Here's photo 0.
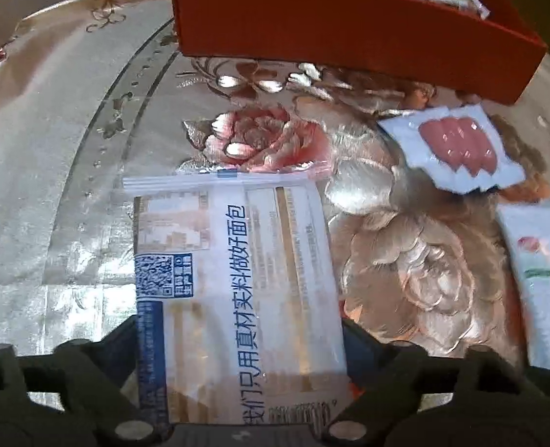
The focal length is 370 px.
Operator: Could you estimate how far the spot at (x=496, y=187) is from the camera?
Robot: 20.7 cm
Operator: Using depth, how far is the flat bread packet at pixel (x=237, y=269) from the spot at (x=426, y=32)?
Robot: 20.6 cm
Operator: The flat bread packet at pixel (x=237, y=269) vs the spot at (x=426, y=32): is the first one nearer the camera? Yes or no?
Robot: yes
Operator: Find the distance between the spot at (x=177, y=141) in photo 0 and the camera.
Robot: 19.9 cm
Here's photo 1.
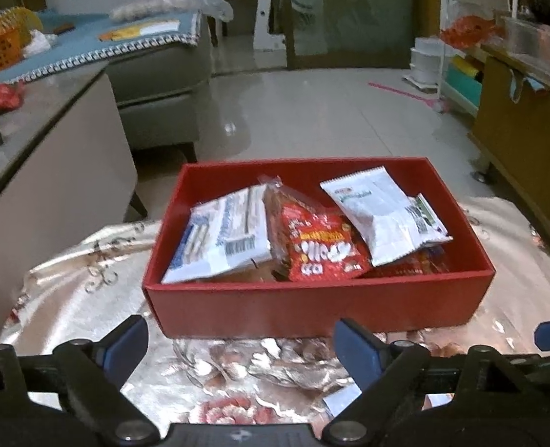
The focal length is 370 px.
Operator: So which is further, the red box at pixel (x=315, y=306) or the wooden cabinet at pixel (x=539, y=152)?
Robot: the wooden cabinet
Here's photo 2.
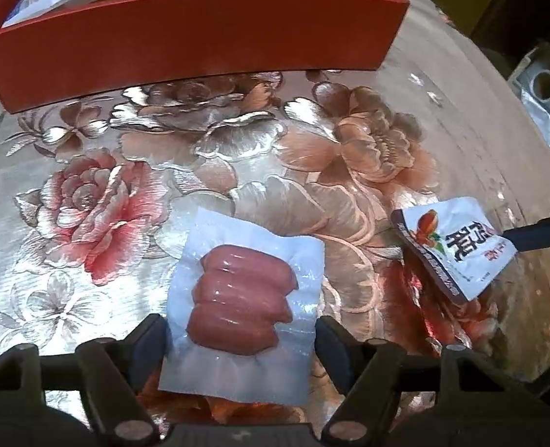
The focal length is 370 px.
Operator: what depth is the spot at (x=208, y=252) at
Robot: 15.5 cm
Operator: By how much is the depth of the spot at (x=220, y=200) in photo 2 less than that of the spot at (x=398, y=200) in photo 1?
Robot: 11.6 cm
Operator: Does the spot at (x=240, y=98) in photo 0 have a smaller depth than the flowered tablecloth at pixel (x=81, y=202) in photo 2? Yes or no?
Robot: no
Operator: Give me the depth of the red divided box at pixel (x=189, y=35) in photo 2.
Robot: 19.2 cm
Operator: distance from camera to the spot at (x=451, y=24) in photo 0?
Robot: 20.2 cm
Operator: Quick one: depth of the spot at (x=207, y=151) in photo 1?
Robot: 110.0 cm
